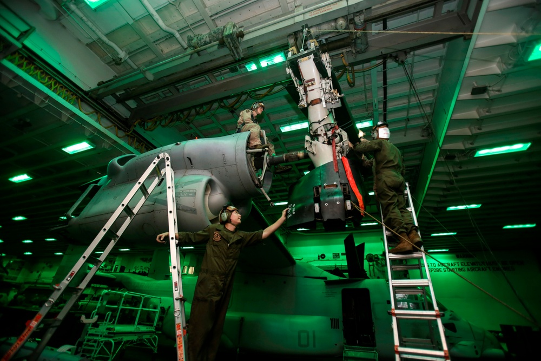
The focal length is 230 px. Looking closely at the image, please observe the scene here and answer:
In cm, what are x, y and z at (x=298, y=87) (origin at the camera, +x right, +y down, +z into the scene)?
(58, -194, 475)

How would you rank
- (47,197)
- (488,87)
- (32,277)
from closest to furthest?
(488,87)
(47,197)
(32,277)

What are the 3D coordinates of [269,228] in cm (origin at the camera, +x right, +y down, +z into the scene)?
(-2, 71, 336)

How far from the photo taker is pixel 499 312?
43.6ft

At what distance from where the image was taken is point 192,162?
176 inches

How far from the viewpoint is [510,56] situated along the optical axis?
14.0 feet

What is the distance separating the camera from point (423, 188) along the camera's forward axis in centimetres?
879

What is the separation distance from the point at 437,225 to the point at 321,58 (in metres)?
10.7

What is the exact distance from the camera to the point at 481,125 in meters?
5.62

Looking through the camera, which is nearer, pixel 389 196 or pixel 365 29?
pixel 389 196

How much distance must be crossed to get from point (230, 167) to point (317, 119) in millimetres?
1910

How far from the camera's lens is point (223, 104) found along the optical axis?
7148 millimetres

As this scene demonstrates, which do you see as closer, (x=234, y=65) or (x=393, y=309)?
(x=393, y=309)

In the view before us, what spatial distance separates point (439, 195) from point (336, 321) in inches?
239

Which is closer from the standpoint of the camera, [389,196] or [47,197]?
[389,196]

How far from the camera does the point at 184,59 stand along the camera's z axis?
5809 mm

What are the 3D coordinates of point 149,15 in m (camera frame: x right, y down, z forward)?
(-2.84, -3.86, 5.30)

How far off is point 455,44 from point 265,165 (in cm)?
521

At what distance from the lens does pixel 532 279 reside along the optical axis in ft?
45.0

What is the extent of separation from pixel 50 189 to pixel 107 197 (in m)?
6.56

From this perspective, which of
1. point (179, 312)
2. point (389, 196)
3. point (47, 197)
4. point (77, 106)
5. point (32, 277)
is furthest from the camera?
point (32, 277)

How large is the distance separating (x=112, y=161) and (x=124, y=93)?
9.86 ft

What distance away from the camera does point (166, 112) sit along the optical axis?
23.1ft
